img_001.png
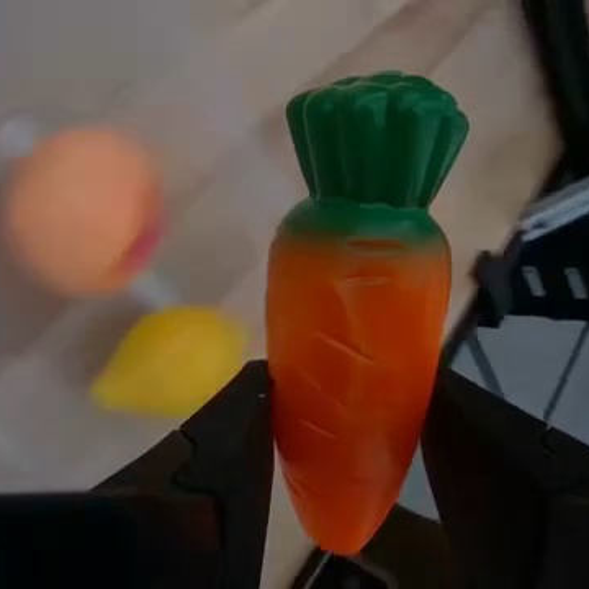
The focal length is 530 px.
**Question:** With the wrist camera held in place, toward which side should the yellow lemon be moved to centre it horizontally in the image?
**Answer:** Right

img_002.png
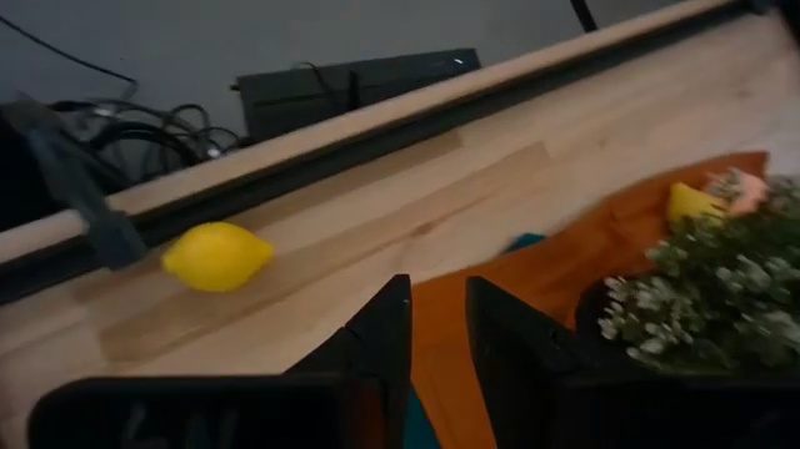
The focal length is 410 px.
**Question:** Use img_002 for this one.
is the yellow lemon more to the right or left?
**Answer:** Left

